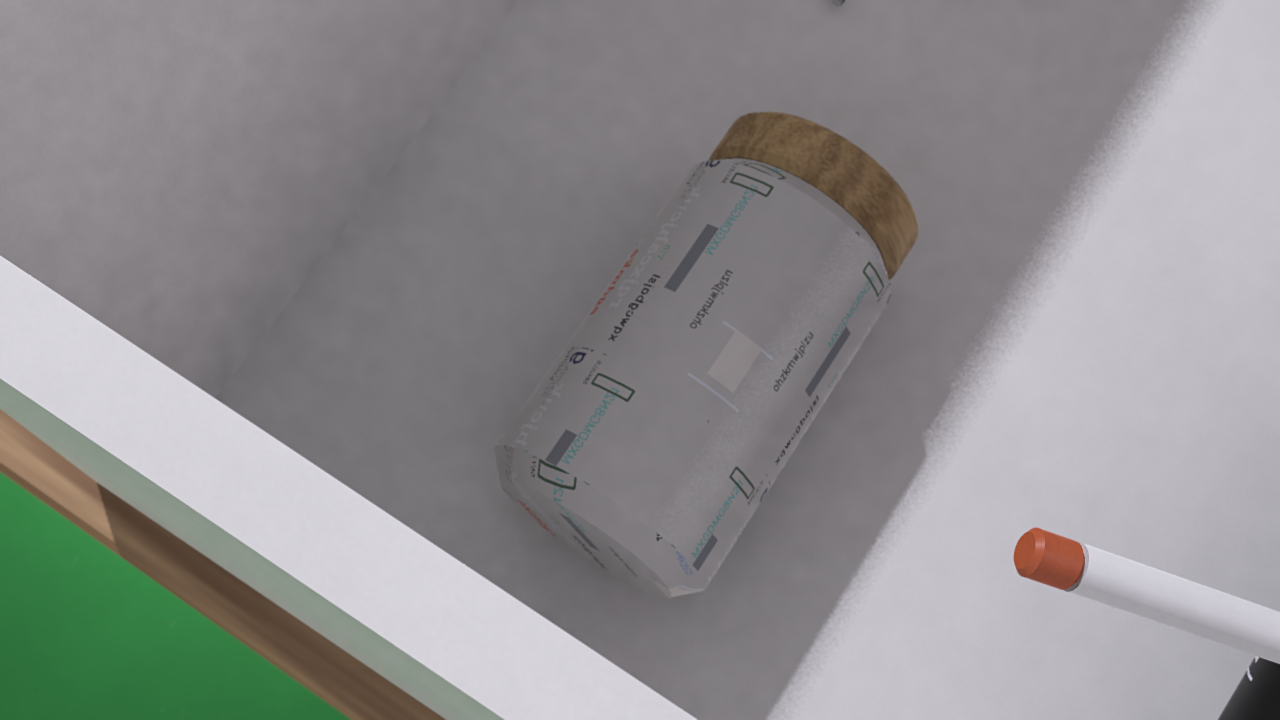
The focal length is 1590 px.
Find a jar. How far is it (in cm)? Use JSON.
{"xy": [710, 353], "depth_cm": 36.7}
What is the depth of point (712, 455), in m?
0.364
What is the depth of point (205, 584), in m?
0.409
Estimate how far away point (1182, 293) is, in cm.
44.3
